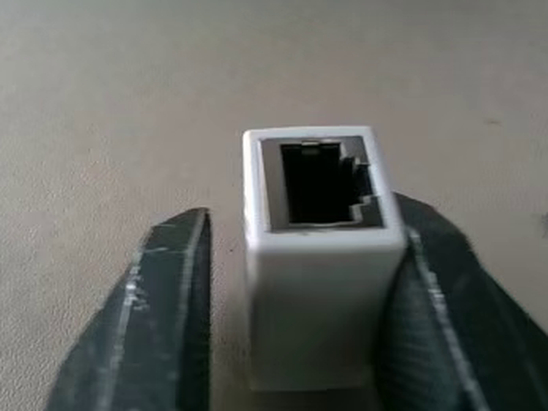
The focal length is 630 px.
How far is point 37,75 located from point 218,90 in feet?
0.14

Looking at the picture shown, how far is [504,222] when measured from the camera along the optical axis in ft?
0.38

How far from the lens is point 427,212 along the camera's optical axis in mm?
94

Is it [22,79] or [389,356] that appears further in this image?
[22,79]

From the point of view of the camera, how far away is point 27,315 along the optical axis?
0.320 feet

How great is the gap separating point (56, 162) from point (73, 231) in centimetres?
2.0

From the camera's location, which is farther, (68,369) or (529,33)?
(529,33)

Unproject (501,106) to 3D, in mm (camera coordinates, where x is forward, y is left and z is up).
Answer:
(142, -50, 22)

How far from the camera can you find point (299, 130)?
97 mm

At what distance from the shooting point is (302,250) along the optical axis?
0.256 ft

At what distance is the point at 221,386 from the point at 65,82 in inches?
3.41

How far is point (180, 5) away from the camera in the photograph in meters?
0.17

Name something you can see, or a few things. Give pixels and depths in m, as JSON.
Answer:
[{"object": "white coupler", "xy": [319, 250], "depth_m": 0.078}]

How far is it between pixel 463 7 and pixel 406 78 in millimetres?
38

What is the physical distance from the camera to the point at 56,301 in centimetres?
9.9

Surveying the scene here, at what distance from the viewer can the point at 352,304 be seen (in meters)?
0.09

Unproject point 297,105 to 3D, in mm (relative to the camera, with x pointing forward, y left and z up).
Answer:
(139, -5, 22)
